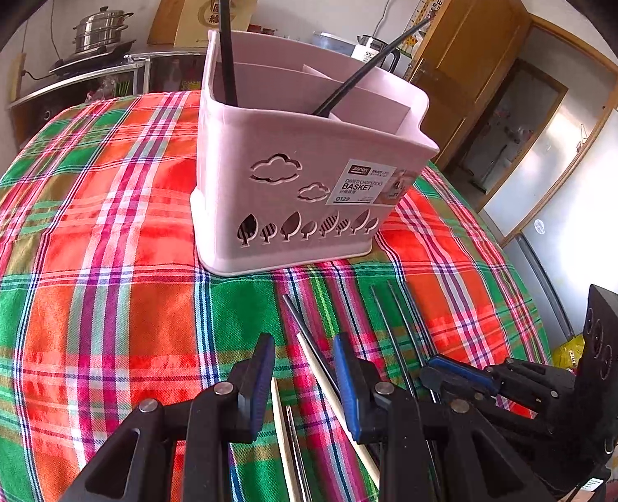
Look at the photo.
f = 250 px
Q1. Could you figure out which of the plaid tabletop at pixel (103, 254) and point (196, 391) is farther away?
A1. plaid tabletop at pixel (103, 254)

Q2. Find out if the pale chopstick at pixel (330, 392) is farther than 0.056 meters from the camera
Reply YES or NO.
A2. YES

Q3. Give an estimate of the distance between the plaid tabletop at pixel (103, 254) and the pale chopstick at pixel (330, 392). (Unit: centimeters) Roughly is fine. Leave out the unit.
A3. 17

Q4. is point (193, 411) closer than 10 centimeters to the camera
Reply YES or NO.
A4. YES

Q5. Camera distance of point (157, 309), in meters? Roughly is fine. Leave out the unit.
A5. 0.13

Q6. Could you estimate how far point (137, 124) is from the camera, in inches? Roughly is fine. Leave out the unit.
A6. 10

